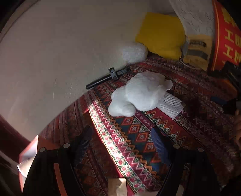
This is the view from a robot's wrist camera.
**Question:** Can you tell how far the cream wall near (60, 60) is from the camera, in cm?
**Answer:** 44.8 centimetres.

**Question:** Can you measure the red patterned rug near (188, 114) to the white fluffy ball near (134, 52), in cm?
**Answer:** 48.7 centimetres.

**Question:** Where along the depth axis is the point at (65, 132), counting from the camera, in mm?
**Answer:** 370 millimetres.

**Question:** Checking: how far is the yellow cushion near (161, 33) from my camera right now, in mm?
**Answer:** 444 millimetres.

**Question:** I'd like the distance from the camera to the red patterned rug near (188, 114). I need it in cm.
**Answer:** 23.0 centimetres.

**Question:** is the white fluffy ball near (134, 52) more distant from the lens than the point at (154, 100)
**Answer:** Yes.

